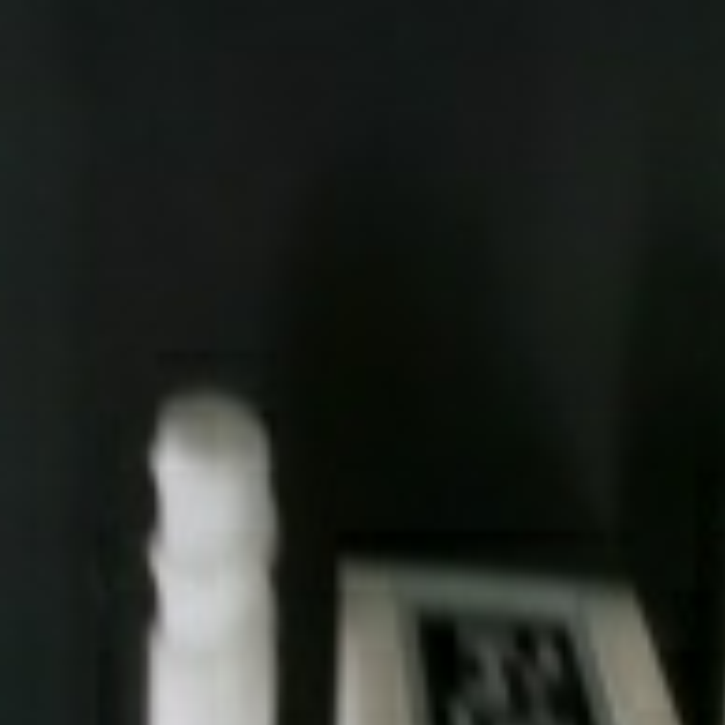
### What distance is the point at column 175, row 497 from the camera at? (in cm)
About 13.6 cm

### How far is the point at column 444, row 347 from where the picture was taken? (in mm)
About 151 mm

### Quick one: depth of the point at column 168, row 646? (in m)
About 0.140 m

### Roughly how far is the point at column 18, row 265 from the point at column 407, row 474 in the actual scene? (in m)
About 0.051 m

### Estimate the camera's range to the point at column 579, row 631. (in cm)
About 15.3 cm

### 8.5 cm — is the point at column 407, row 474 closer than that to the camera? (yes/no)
No

